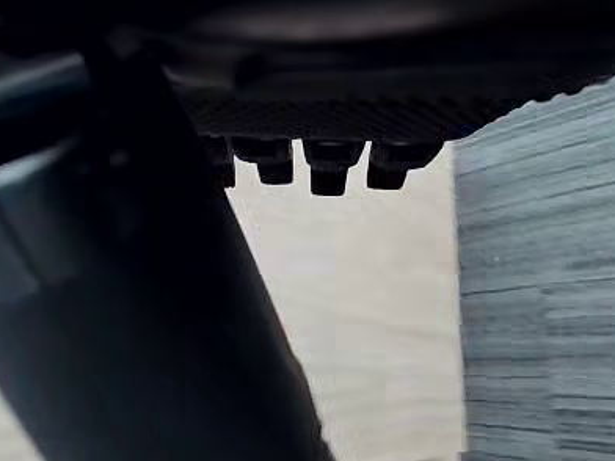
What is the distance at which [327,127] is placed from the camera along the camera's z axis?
0.246 feet

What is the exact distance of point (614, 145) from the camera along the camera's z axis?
2.016 ft

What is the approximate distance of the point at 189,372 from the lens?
51mm

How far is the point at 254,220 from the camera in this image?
0.371 meters

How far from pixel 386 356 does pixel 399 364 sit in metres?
0.022

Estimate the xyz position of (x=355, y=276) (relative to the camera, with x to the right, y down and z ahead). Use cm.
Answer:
(4.6, 4.4, 45.1)

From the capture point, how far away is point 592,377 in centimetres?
58.1

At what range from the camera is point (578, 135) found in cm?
64.6

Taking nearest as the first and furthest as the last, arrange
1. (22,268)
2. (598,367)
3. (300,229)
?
(22,268) < (300,229) < (598,367)

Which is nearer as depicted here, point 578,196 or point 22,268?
point 22,268

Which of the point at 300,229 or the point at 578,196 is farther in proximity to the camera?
the point at 578,196

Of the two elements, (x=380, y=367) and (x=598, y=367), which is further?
(x=598, y=367)

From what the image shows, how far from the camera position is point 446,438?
1.736ft

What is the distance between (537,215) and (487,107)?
662 mm

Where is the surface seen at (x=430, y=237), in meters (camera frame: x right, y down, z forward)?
(0.145, 0.008, 0.564)

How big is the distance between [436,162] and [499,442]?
1.281 ft

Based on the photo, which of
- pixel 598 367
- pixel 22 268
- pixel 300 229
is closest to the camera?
pixel 22 268

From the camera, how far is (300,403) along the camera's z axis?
0.064 metres

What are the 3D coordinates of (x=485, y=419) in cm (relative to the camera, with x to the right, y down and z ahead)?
(24.9, 26.5, 65.8)

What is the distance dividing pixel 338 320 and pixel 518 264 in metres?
0.364

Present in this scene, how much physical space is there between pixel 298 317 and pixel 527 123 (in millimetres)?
501

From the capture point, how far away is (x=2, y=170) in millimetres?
41
